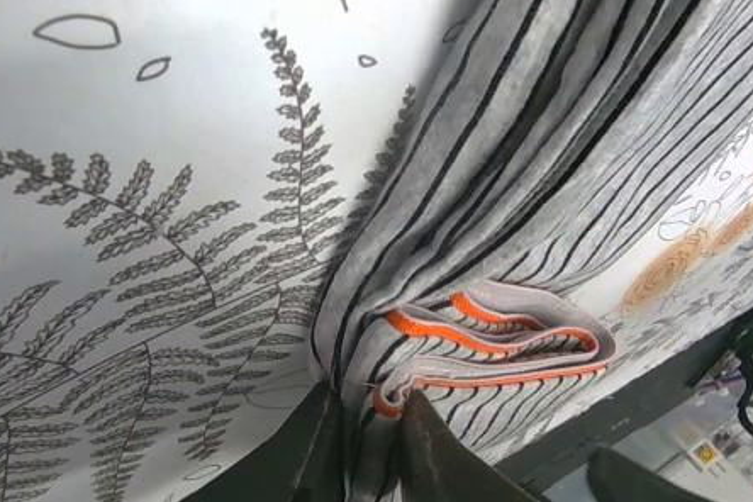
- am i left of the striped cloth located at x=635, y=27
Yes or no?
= yes
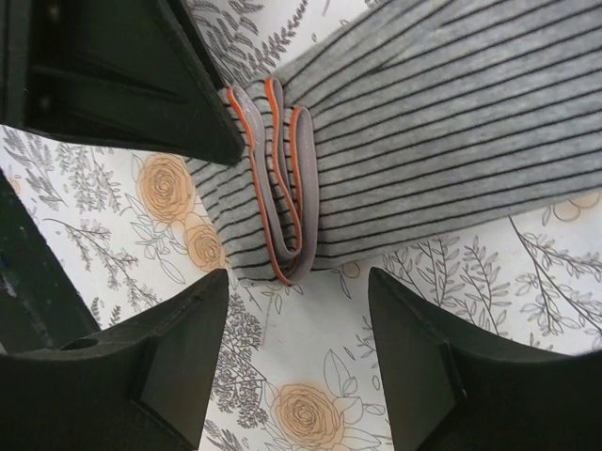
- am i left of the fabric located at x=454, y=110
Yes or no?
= yes
